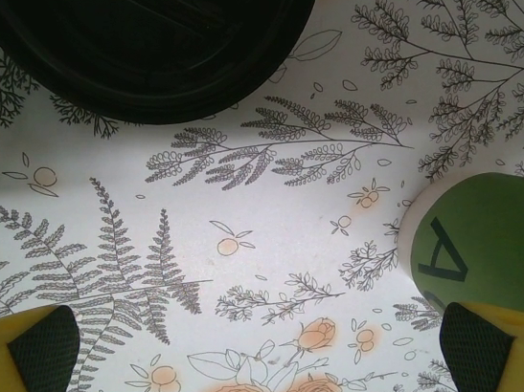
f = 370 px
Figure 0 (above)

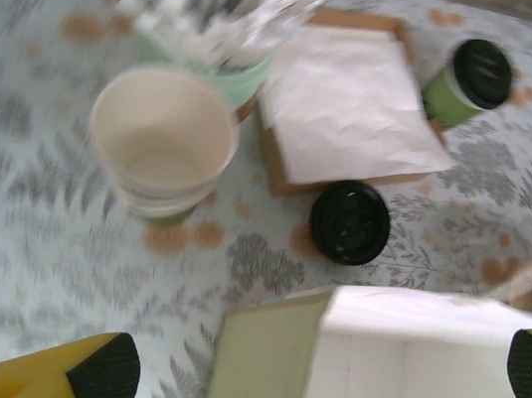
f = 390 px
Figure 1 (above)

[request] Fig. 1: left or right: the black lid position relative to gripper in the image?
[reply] right
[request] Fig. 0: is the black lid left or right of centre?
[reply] left
